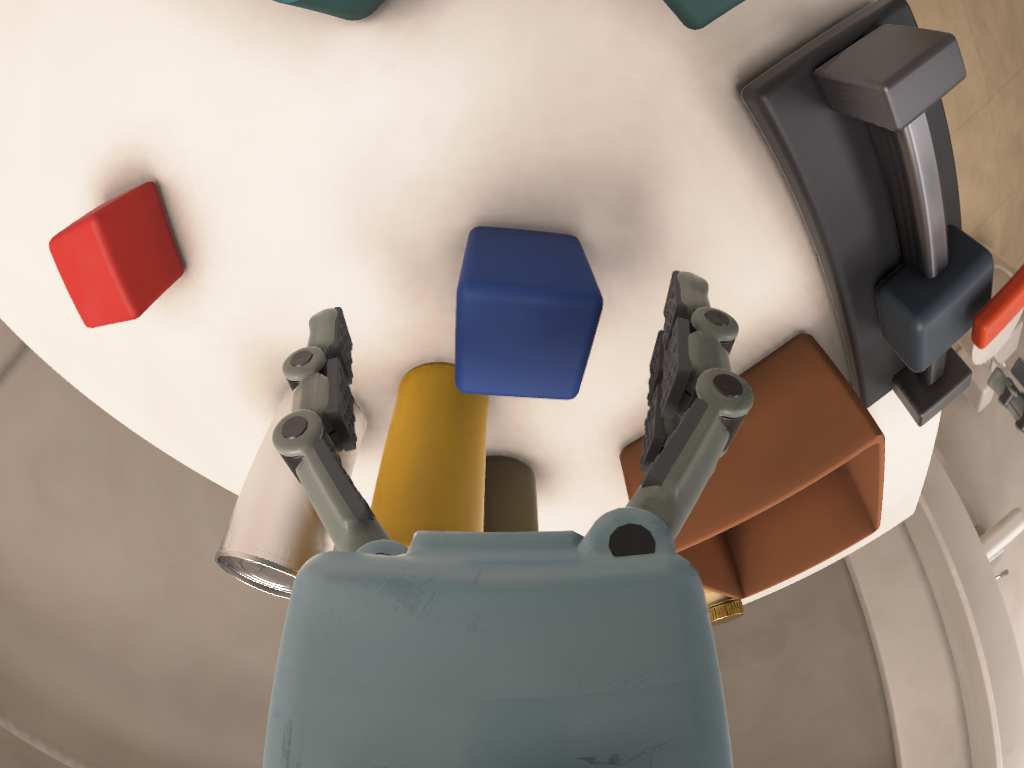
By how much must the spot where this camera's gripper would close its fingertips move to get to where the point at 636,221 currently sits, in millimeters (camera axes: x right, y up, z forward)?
(60, 51, 22)

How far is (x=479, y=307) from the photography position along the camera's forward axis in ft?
0.419

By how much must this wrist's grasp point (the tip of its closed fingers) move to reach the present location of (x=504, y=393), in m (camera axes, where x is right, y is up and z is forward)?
(0.000, -0.027, 0.011)

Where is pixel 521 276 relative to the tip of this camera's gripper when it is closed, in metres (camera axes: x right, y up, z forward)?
(0.007, 0.013, -0.013)

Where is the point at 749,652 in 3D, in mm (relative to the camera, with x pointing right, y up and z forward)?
(1546, -1747, 1866)

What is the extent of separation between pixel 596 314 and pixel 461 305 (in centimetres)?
4.5

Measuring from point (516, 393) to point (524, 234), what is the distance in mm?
67

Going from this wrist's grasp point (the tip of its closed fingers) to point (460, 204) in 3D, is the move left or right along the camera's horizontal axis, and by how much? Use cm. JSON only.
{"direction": "left", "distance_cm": 1.9}

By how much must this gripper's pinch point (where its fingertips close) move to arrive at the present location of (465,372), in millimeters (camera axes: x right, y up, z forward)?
(-14, -19, 3)

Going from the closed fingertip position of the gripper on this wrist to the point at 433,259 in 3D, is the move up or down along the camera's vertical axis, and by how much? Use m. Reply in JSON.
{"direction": "up", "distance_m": 0.035}

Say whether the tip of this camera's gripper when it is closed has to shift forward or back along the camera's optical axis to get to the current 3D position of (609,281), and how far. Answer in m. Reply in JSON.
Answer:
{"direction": "forward", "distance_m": 0.043}

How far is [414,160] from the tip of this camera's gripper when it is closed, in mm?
79

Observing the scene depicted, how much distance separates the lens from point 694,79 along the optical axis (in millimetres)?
119

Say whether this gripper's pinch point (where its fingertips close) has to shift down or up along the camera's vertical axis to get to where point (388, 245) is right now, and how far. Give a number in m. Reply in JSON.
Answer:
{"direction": "up", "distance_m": 0.041}

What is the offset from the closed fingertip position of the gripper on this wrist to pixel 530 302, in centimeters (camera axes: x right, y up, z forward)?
(0.9, 0.3, -1.7)

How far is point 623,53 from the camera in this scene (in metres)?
0.114

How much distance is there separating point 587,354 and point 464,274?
0.171 ft

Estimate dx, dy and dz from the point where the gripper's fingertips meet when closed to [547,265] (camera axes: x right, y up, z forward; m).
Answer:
(0.016, 0.020, -0.004)

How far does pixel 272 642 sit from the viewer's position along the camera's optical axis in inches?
30.11

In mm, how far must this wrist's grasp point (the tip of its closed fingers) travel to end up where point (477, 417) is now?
77
